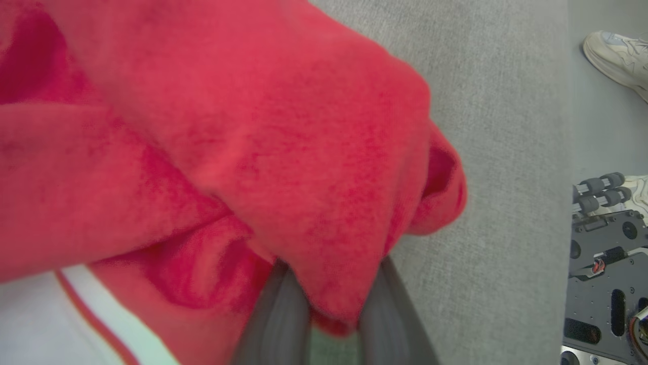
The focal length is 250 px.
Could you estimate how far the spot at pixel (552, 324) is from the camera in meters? 0.111
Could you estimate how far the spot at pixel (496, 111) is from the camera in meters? 0.140
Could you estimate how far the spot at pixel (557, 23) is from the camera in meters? 0.174
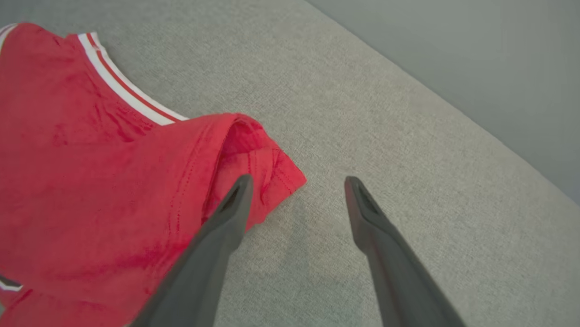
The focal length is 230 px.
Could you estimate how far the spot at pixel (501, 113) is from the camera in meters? 0.375
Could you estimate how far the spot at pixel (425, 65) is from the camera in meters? 0.406
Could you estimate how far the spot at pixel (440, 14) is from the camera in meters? 0.331
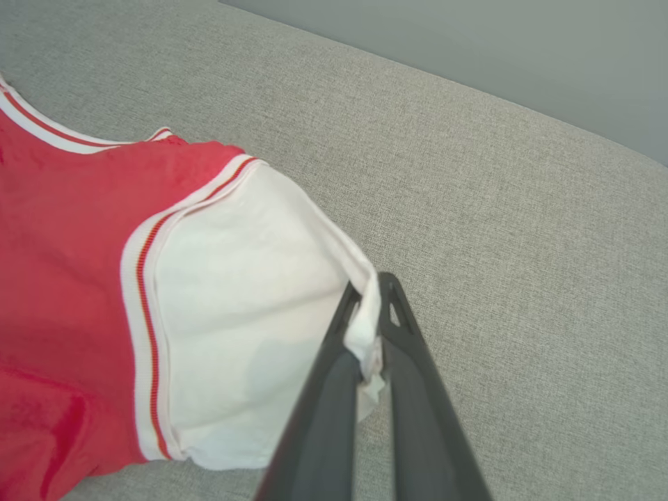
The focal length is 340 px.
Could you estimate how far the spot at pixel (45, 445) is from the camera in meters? 0.165
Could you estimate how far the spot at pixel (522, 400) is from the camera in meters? 0.197
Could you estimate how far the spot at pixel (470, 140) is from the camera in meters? 0.253
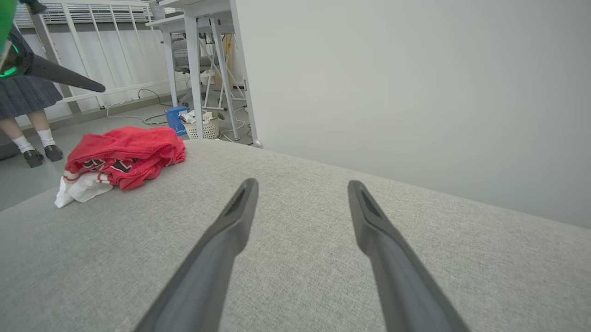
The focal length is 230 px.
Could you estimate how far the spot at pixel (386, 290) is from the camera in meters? 0.065
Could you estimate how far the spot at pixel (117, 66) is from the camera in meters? 2.412
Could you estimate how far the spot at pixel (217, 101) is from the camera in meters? 2.646
